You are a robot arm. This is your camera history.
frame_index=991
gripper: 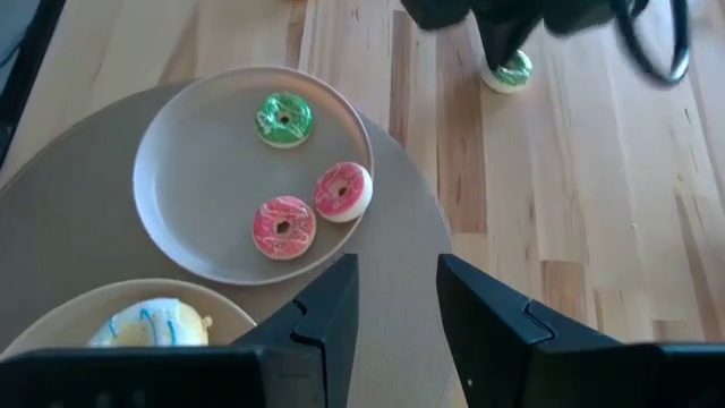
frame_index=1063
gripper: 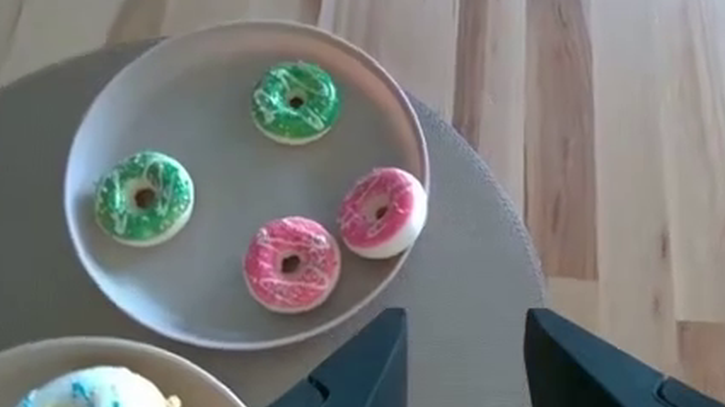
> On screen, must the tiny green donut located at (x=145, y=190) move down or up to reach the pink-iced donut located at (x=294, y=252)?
down
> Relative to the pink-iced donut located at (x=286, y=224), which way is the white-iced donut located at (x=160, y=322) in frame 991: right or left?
left
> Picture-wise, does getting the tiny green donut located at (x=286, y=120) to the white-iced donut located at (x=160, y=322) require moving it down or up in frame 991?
down
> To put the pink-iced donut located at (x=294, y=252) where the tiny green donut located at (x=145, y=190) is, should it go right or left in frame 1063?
left
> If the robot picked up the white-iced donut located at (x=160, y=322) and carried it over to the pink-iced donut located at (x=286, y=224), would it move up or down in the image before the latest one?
up
